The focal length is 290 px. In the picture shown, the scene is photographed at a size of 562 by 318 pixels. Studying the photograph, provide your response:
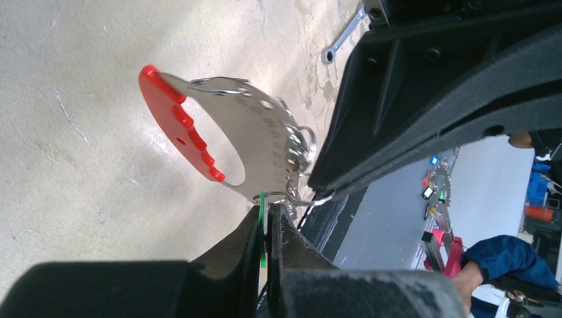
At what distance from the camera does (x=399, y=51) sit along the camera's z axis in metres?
0.132

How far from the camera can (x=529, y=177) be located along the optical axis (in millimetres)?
2514

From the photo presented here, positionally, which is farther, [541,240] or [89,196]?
[541,240]

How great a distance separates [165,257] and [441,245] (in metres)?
0.897

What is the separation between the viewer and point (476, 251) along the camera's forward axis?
97.3 cm

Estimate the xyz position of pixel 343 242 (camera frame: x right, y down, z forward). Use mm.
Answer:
(97, 135, 472)

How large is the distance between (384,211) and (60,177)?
1.757ft

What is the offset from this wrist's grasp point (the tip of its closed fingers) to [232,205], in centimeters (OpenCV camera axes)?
(-4.7, 2.2, 15.1)

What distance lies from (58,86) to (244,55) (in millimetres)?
157

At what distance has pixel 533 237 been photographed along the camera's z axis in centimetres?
258.9

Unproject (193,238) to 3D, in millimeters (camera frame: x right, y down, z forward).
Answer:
(-87, 74, 270)

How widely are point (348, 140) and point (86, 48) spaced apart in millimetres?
184

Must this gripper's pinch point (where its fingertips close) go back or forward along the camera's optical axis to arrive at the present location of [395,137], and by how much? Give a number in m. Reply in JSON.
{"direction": "back", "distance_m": 0.029}

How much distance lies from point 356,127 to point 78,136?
0.183 m

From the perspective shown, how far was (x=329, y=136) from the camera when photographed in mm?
141

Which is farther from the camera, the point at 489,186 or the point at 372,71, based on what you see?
the point at 489,186

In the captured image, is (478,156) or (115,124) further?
(478,156)

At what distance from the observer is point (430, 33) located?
4.83 inches

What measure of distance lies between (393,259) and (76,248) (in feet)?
2.087

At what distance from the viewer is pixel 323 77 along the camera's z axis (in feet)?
1.260

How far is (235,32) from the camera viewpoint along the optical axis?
272 millimetres

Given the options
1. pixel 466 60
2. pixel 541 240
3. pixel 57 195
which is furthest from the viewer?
pixel 541 240

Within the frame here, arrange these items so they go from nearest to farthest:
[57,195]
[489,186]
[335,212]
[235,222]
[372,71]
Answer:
[372,71], [57,195], [235,222], [335,212], [489,186]

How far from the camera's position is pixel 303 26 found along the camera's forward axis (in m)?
0.341

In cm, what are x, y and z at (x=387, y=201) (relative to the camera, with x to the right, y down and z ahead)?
(21.1, 8.4, 58.5)

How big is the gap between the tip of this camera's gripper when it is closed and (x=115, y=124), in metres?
0.140

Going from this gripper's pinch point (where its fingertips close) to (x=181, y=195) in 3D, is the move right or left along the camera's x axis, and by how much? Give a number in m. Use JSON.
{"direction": "left", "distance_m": 0.085}
